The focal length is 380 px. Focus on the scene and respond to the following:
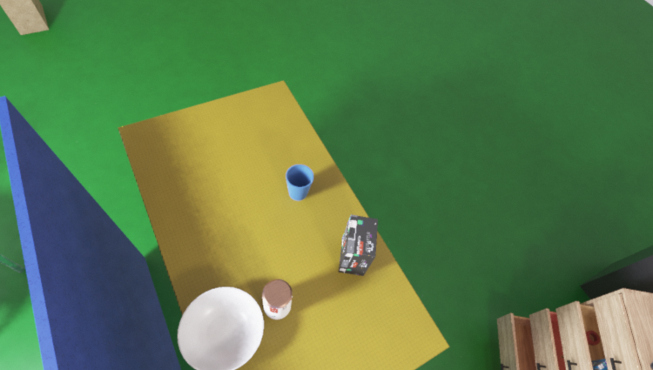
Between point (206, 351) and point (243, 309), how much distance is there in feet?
0.386

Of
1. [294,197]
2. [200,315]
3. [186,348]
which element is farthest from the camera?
[294,197]

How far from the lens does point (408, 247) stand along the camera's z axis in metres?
2.109

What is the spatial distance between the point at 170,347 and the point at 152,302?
8.14 inches

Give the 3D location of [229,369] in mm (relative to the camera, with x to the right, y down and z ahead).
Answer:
(-209, 399, 835)

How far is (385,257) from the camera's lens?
105.6 cm

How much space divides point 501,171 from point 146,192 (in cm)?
214.1

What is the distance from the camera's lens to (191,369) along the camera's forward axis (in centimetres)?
170.5

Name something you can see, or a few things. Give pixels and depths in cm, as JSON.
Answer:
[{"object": "cup", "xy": [299, 179], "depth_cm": 111.8}, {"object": "box", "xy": [358, 245], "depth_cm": 90.1}, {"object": "can", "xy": [277, 299], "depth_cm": 84.9}, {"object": "bowl", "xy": [220, 330], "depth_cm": 91.5}]

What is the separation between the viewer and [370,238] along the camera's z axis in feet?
3.002

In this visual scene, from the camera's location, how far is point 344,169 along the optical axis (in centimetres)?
232.8

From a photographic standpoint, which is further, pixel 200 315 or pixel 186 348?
pixel 200 315

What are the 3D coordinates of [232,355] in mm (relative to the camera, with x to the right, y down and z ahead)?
(-213, 391, 883)

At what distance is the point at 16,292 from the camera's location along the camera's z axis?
1.794m

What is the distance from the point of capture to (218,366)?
853mm

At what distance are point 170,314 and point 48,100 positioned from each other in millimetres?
1558

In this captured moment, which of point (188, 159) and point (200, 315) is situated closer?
point (200, 315)

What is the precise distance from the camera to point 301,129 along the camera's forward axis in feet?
4.105
